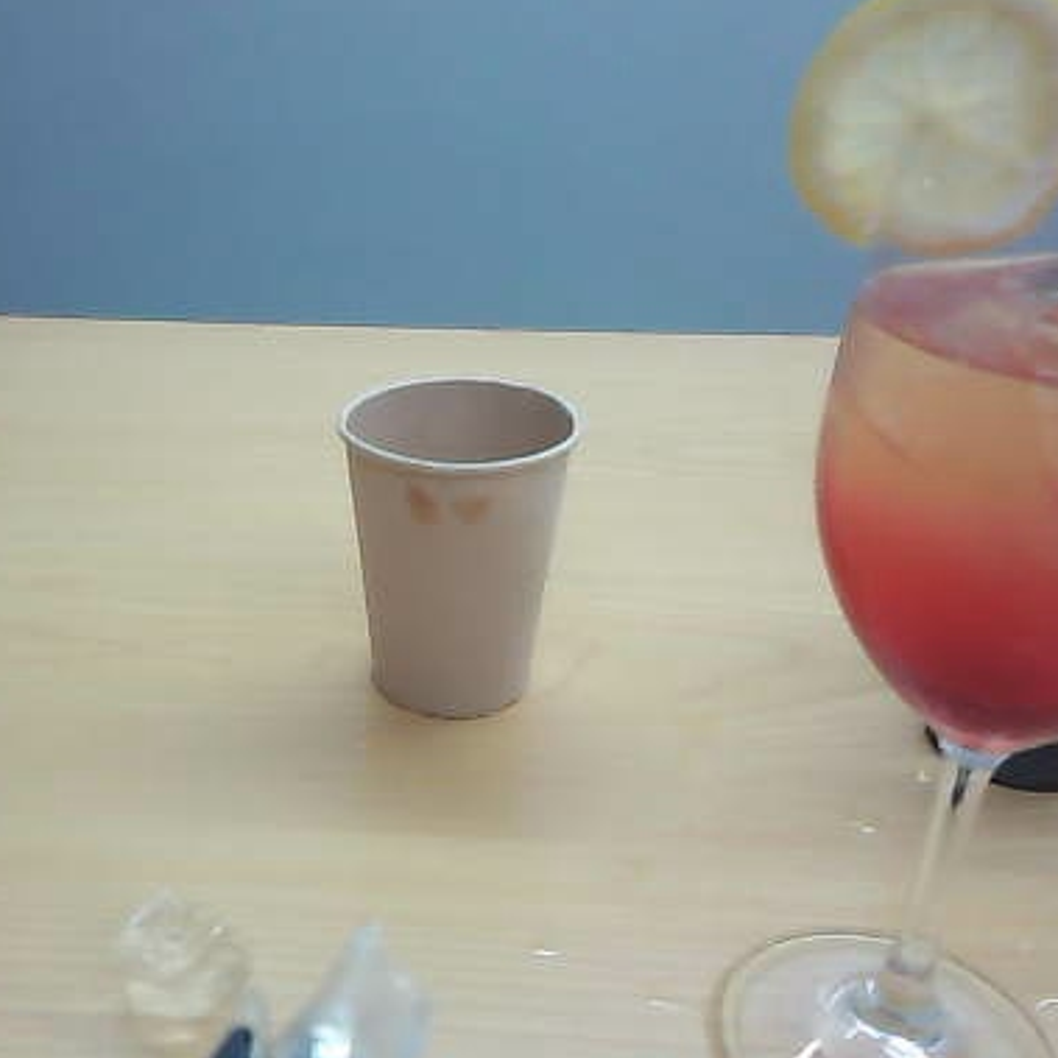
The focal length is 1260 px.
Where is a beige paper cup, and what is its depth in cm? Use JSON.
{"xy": [462, 568], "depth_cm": 37.8}
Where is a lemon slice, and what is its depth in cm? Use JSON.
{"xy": [944, 107], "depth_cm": 20.8}
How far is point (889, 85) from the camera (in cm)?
20.7
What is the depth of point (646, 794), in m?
0.377
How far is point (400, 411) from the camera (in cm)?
41.7
